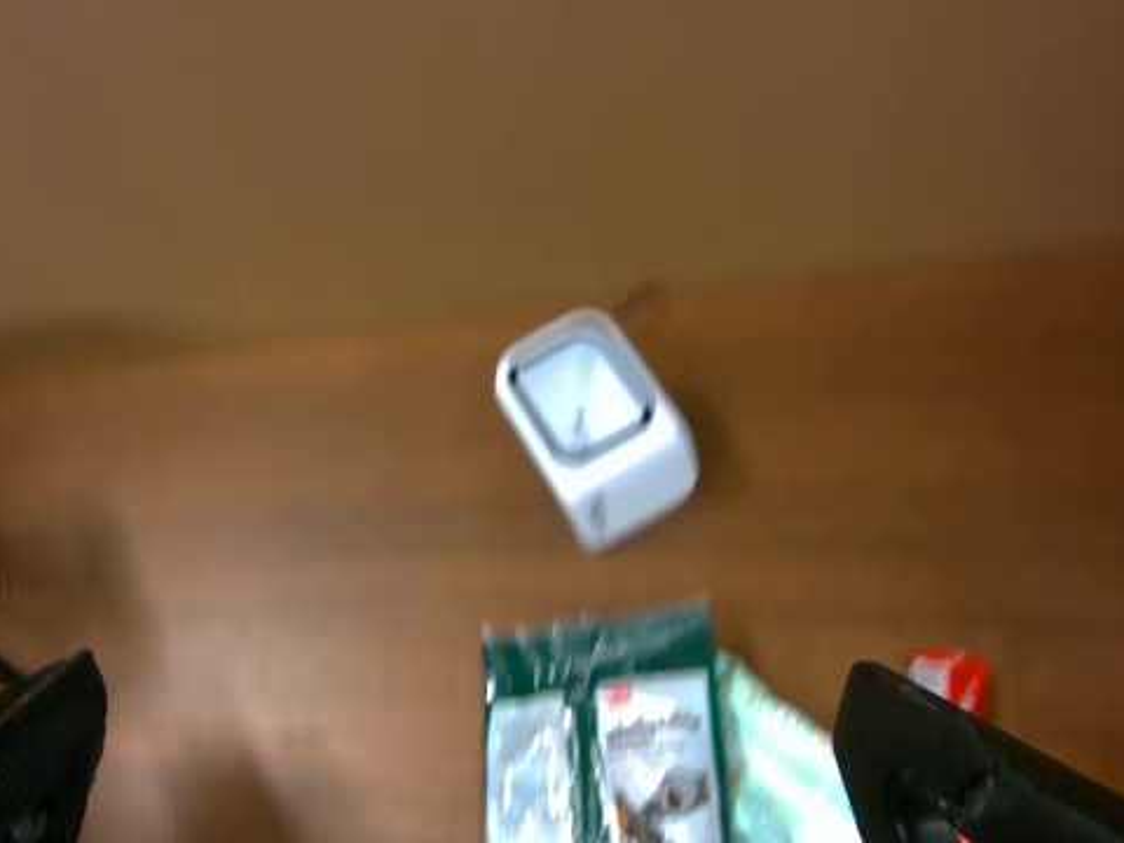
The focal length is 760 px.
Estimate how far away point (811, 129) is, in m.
0.496
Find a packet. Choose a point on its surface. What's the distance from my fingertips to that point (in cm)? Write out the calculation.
Where the fingertips would meet: at (468, 698), depth ≈ 9.5 cm
Packet: at (605, 727), depth ≈ 40.3 cm
Ahead = object depth - fingertip depth = 40.3 - 9.5 = 30.8 cm
Right of the fingertips ≈ 7.2 cm
Down from the fingertips ≈ 12.9 cm
Total distance = √(ahead² + right² + down²) = √(30.8² + 7.2² + 12.9²) = 34.2 cm
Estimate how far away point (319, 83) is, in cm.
51.4
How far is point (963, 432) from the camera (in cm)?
47.5
